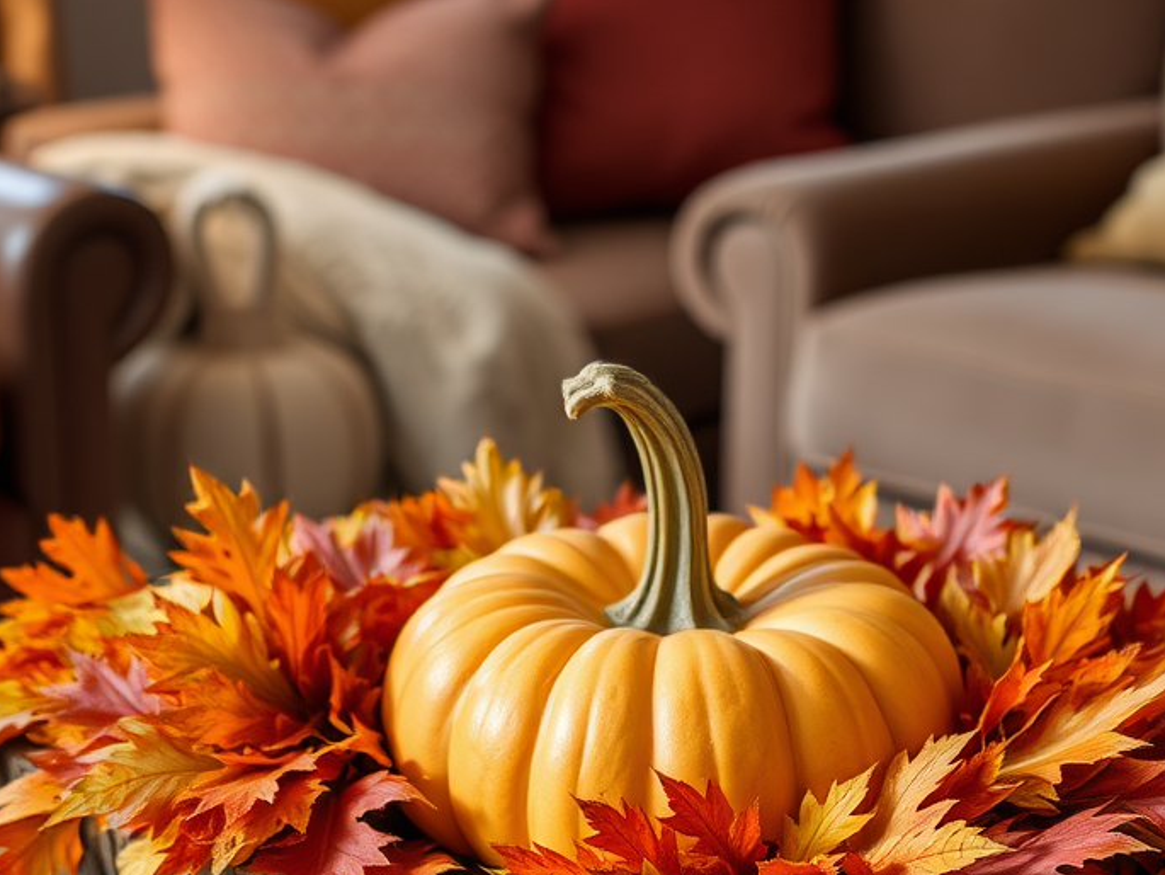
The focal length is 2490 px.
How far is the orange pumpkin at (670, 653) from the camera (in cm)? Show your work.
Edges: (564, 382), (959, 698)
Physical size ≈ 24.2 cm
Size in the image = √((959 − 564)² + (698 − 382)²) = 506 px
Distance = focal length × physical size / size in the image = 2490 × 24.2 / 506 = 119.1 cm
